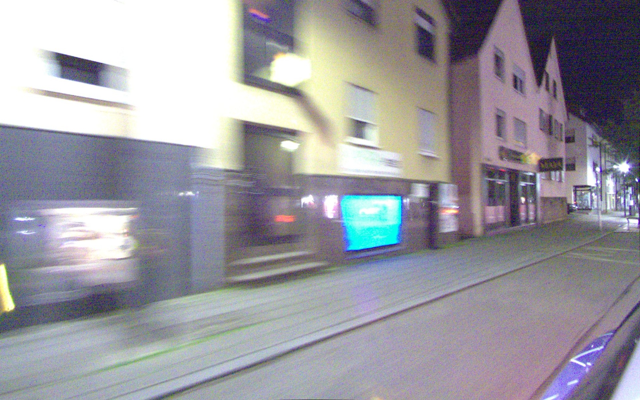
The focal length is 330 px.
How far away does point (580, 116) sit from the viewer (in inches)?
1299

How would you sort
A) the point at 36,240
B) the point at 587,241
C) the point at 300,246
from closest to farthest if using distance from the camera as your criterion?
1. the point at 36,240
2. the point at 300,246
3. the point at 587,241

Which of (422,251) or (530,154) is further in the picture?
(530,154)

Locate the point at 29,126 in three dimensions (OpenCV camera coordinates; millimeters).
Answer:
(-3318, -780, 3842)

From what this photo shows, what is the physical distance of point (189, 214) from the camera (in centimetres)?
512

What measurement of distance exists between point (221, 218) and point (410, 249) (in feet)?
19.2

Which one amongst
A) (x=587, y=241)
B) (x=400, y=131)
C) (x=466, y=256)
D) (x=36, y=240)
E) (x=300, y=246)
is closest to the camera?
(x=36, y=240)

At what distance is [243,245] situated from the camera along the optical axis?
6005 mm

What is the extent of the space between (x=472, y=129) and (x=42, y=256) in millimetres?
14507

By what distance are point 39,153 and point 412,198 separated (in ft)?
27.0

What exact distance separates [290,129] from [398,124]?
3809 mm

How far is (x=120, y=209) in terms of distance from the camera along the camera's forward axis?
4540 millimetres

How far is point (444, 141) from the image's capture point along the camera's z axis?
11259 mm

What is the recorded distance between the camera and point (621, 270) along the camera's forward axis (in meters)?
7.01

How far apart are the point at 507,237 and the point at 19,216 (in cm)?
1420

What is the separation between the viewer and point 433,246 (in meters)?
10.5

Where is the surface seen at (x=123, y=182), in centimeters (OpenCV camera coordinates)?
(-259, -18, 446)

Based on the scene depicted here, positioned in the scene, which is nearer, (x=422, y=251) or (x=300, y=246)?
(x=300, y=246)

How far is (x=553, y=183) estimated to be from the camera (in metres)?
21.5

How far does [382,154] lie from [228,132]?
446 centimetres

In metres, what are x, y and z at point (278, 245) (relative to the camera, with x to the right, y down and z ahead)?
(-0.75, 0.95, 6.57)

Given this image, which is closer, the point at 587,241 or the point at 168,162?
the point at 168,162

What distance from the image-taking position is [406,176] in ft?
31.3
